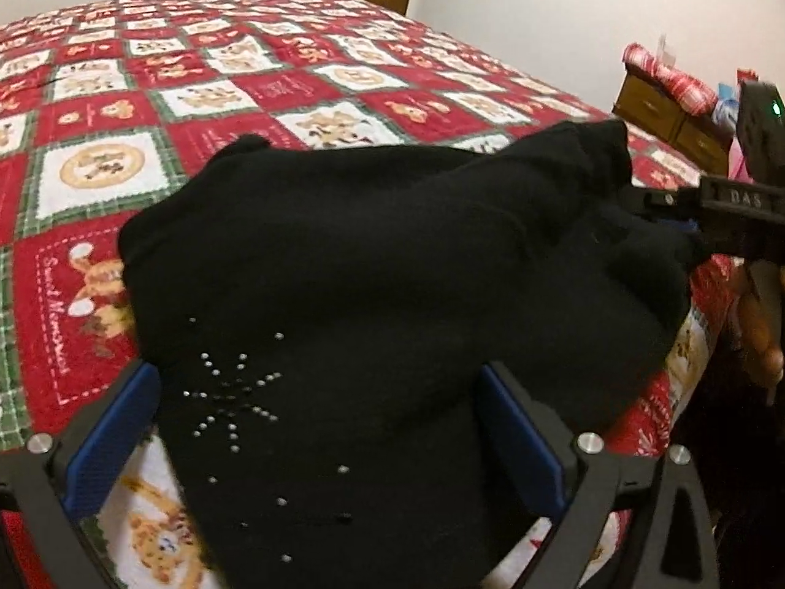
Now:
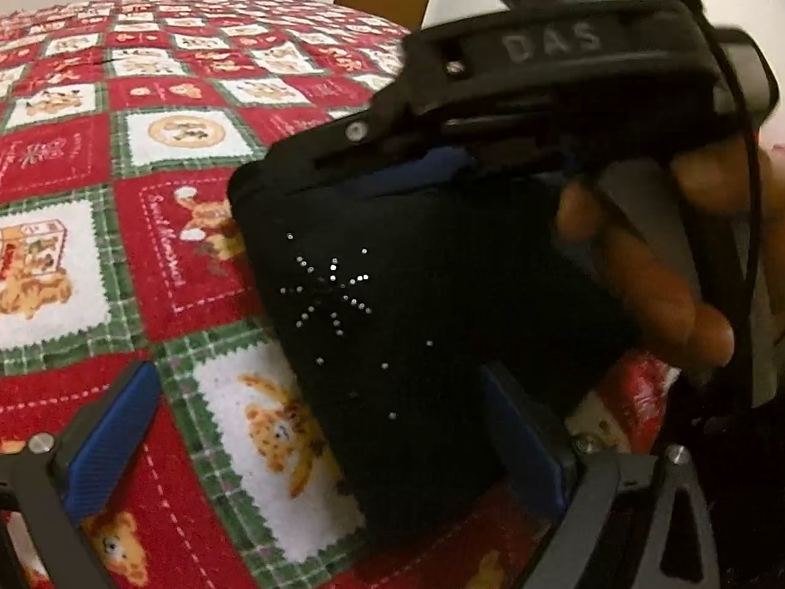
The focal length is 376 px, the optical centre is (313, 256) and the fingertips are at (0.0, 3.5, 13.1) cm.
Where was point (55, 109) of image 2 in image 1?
out of view
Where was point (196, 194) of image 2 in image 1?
[92, 251]
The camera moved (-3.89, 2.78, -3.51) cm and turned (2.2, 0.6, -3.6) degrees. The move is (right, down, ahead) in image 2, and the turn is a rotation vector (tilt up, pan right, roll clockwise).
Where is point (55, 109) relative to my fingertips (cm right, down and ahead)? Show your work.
Same point in image 1: out of view, so can't triangulate
Depth by eye ≈ 22.1 cm
Right of the camera ≈ -19.6 cm
Down from the camera ≈ -11.2 cm
Offset = (right, down, depth) - fingertips = (-19.6, -11.2, 22.1) - (0.0, 3.5, 13.1) = (-19.6, -14.7, 9.0) cm
If I closed now, would that point be between the fingertips? no
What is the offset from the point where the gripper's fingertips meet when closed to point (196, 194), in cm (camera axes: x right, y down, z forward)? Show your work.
Same point in image 1: (92, 251)
Lens distortion: too large to triangulate
Depth by eye ≈ 17.6 cm
Right of the camera ≈ -5.7 cm
Down from the camera ≈ -3.0 cm
Offset = (right, down, depth) - fingertips = (-5.7, -3.0, 17.6) - (0.0, 3.5, 13.1) = (-5.7, -6.5, 4.5) cm
If I closed now, would that point be between the fingertips? no
